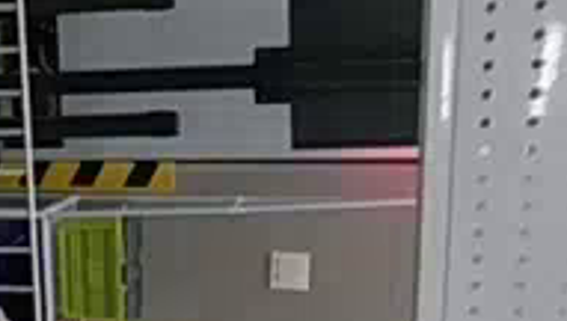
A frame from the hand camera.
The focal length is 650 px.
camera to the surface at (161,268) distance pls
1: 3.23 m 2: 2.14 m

2

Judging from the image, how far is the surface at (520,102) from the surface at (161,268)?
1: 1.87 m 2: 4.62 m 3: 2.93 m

1

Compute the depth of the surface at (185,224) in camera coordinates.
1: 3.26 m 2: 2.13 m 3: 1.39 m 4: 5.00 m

2

